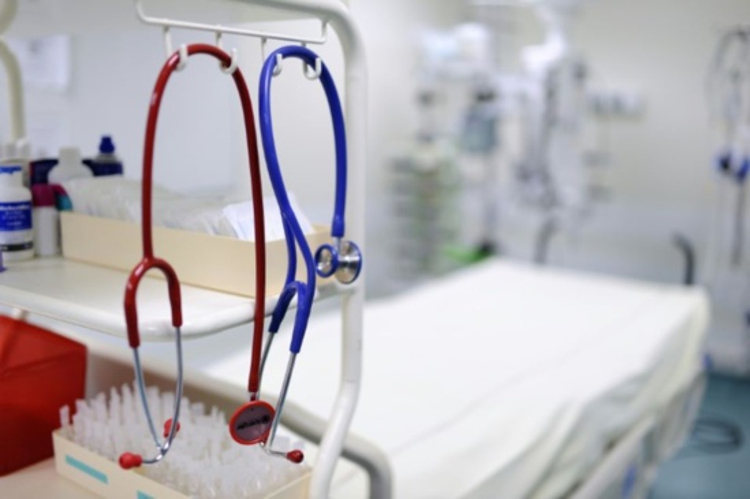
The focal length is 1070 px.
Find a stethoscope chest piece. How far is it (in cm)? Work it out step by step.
Position in the image: (339, 261)
Endpoints: (316, 259), (361, 264)
Size in pixels = √((361 − 316)² + (264 − 259)²) = 45 px
Real size ≈ 4.9 cm
Distance = focal length × real size / size in pixels = 1070 × 4.9 / 45 = 116.5 cm
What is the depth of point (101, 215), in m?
1.244
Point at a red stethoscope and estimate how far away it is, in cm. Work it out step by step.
Position in the image: (250, 409)
Endpoints: (168, 450), (197, 44)
Size in pixels = √((197 − 168)² + (450 − 44)²) = 407 px
Real size ≈ 39.6 cm
Distance = focal length × real size / size in pixels = 1070 × 39.6 / 407 = 104.1 cm
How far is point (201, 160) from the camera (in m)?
1.539
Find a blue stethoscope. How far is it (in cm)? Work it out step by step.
Position in the image: (294, 235)
Endpoints: (272, 451), (305, 49)
Size in pixels = √((305 − 272)² + (451 − 49)²) = 403 px
Real size ≈ 41.6 cm
Distance = focal length × real size / size in pixels = 1070 × 41.6 / 403 = 110.5 cm
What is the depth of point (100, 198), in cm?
124.0
